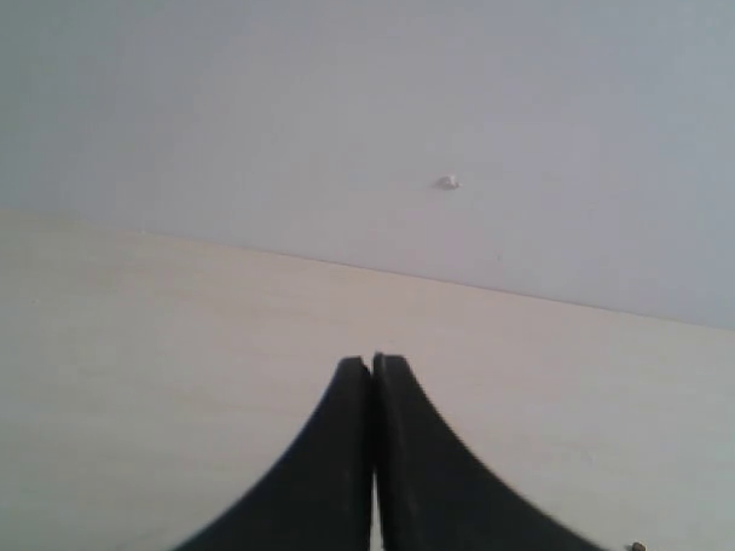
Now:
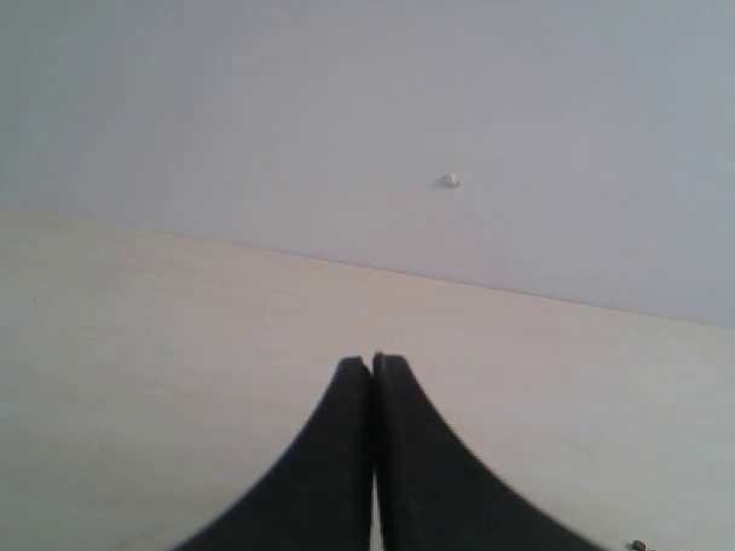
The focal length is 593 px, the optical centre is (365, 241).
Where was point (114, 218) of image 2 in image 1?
[113, 221]
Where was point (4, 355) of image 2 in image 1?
[3, 360]
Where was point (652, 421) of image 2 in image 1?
[651, 422]
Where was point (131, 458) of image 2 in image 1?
[130, 463]
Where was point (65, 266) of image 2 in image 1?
[64, 270]
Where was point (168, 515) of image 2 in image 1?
[167, 520]
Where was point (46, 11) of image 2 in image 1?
[44, 15]
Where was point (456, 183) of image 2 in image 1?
[455, 184]
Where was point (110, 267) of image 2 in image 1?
[109, 271]
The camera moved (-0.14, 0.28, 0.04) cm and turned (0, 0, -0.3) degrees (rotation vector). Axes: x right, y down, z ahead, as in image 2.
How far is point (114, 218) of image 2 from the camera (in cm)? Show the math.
In image 1: (113, 221)
Lens distortion: small
Without the rotation = (113, 221) rotated by (0, 0, 0.3) degrees = (113, 220)
Shift in y = 220 - 218 = 2 px, too small to triangulate
Depth ~ 72.3 cm
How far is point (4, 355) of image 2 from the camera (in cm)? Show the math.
In image 1: (3, 360)
Lens distortion: small
Without the rotation = (3, 360) rotated by (0, 0, 0.3) degrees = (2, 358)
Shift in y = 358 - 355 = 3 px, too small to triangulate
Depth ~ 46.8 cm
